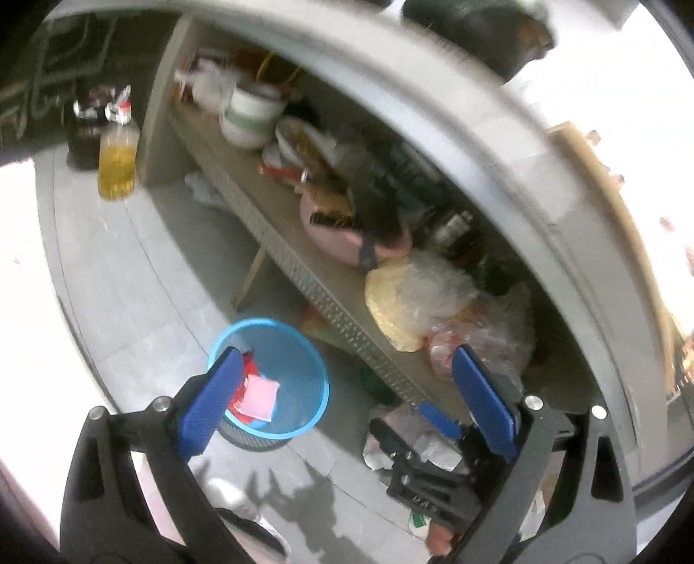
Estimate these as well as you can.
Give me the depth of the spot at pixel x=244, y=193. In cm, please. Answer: 52.7 cm
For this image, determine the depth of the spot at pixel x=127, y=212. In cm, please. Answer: 67.5 cm
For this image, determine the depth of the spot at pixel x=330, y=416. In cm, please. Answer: 69.4 cm
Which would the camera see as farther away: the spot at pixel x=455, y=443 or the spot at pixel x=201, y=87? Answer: the spot at pixel x=201, y=87
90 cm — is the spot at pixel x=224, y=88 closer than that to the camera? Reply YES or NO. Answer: YES
